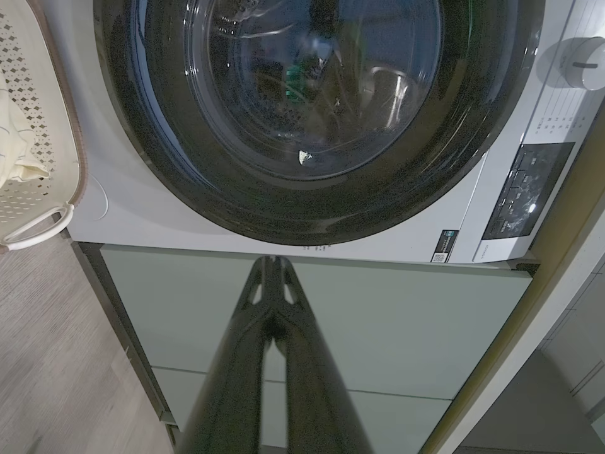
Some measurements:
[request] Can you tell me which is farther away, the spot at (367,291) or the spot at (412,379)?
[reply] the spot at (412,379)
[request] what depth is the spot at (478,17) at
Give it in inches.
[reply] 12.6 inches
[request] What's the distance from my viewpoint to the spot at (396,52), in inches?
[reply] 14.7 inches
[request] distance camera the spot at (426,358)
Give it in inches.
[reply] 25.9 inches
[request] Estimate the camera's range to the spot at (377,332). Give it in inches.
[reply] 24.6 inches
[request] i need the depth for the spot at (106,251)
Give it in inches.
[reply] 22.3 inches
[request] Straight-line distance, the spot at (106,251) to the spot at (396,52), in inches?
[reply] 23.4 inches
